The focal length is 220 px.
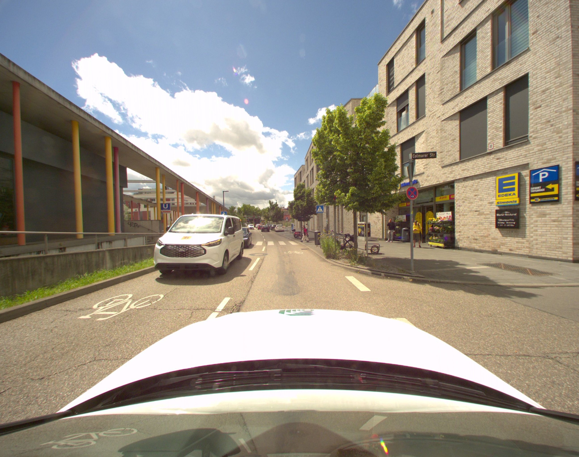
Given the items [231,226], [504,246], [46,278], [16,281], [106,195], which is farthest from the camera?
[106,195]

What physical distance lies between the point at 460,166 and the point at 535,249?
15.9 ft

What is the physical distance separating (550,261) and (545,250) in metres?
0.58

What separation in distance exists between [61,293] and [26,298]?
1.60ft

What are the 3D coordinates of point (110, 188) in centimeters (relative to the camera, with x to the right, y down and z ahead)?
(-993, -210, 1178)

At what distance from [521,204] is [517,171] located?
4.28 feet

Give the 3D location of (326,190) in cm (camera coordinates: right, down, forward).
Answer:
(148, -164, 972)

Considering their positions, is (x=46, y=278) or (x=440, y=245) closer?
(x=46, y=278)

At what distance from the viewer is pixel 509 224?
8848 mm

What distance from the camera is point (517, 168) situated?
28.3 feet

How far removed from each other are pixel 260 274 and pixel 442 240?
1051 centimetres

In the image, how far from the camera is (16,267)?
4.33 meters

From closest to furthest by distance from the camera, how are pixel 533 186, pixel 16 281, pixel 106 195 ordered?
pixel 16 281, pixel 533 186, pixel 106 195

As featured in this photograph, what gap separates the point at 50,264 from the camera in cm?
494

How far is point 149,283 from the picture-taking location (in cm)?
566

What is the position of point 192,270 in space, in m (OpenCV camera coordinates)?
(-3.27, 1.37, 7.02)

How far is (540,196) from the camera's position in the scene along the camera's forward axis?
25.7 feet

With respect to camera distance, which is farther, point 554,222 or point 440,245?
point 440,245

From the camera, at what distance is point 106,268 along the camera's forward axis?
21.9 feet

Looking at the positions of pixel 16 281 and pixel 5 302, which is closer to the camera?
pixel 5 302

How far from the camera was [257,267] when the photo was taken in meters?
8.01

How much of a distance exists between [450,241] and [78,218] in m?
18.7

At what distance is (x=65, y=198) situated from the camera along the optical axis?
10.2m
